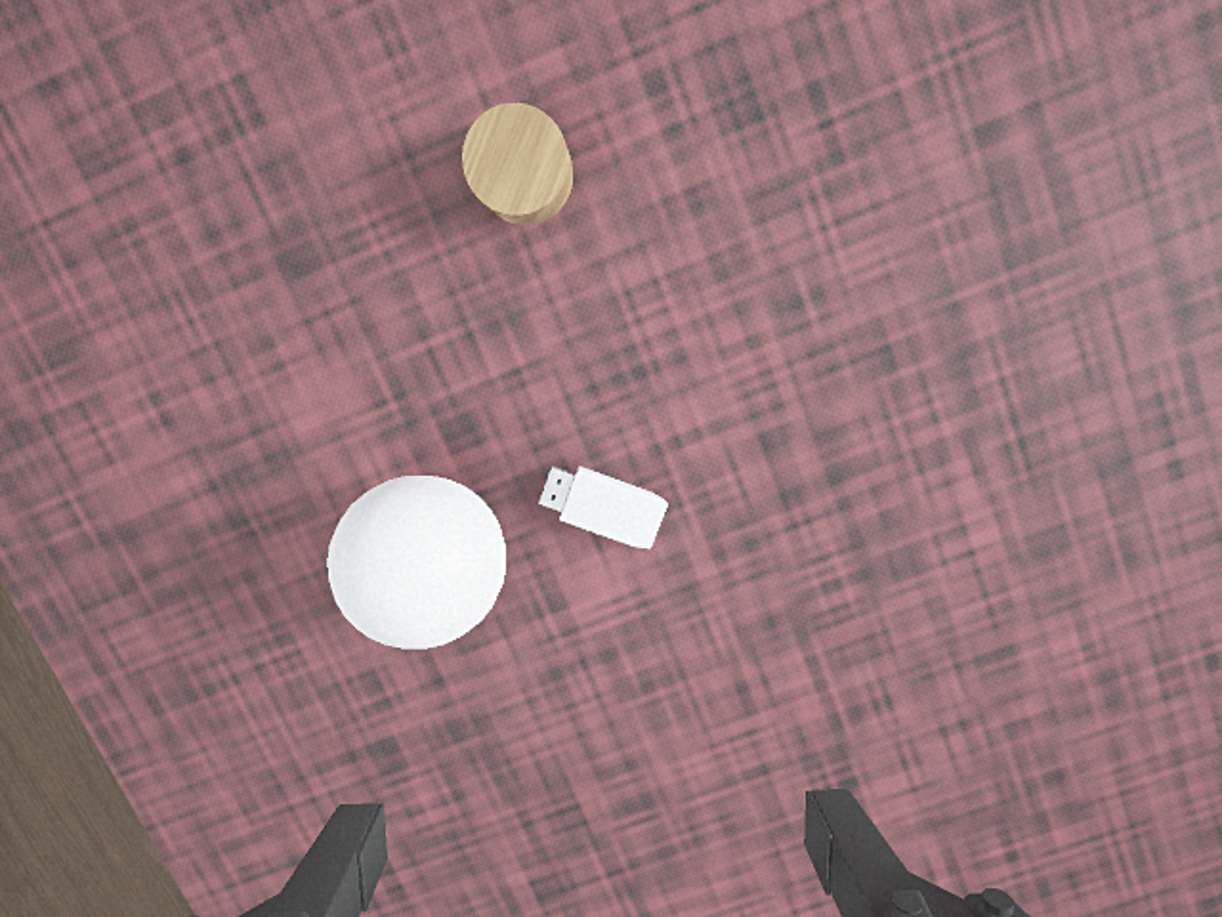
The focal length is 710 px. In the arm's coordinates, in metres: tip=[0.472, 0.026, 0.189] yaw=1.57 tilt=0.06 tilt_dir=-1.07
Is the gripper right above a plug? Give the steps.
Plug: pixel (604, 505)
Spot straight below the gripper: (609, 605)
Gap right in the image ≈ -0.001 m
Gap up in the image ≈ 0.041 m
Image right, in the arm's axes = (cos(yaw), sin(yaw)) = (cos(1.57), sin(1.57)) = (0.001, 1.000)
Image up, in the arm's axes = (-sin(yaw), cos(yaw)) = (-1.000, 0.001)
Move = gap right × image right + gap up × image up = -0.001 × (0.001, 1.000) + 0.041 × (-1.000, 0.001) = (-0.041, -0.001) m
New position = tip + move = (0.472, 0.026) + (-0.041, -0.001) = (0.431, 0.025) m
Distance to move = √((-0.041)² + (-0.001)²) = 0.041 m
Lined up (within 0.02 m)? 0.041 ≥ 0.02, so no
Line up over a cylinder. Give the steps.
Cylinder: pixel (518, 163)
Spot straight below the gripper: (609, 605)
Gap right in the image ≈ -0.025 m
Gap up in the image ≈ 0.153 m
Image right, in the arm's axes = (cos(yaw), sin(yaw)) = (cos(1.57), sin(1.57)) = (0.001, 1.000)
Image up, in the arm's axes = (-sin(yaw), cos(yaw)) = (-1.000, 0.001)
Move = gap right × image right + gap up × image up = -0.025 × (0.001, 1.000) + 0.153 × (-1.000, 0.001) = (-0.153, -0.025) m
New position = tip + move = (0.472, 0.026) + (-0.153, -0.025) = (0.319, 0.001) m
Distance to move = √((-0.153)² + (-0.025)²) = 0.155 m
Already lined up (within 0.02 m)? 0.155 ≥ 0.02, so no
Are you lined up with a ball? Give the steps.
Ball: pixel (417, 562)
Spot straight below the gripper: (609, 605)
Gap right in the image ≈ -0.055 m
Gap up in the image ≈ 0.036 m
Image right, in the arm's axes = (cos(yaw), sin(yaw)) = (cos(1.57), sin(1.57)) = (0.001, 1.000)
Image up, in the arm's axes = (-sin(yaw), cos(yaw)) = (-1.000, 0.001)
Move = gap right × image right + gap up × image up = -0.055 × (0.001, 1.000) + 0.036 × (-1.000, 0.001) = (-0.036, -0.055) m
New position = tip + move = (0.472, 0.026) + (-0.036, -0.055) = (0.436, -0.029) m
Distance to move = √((-0.036)² + (-0.055)²) = 0.066 m
Lined up (within 0.02 m)? 0.066 ≥ 0.02, so no
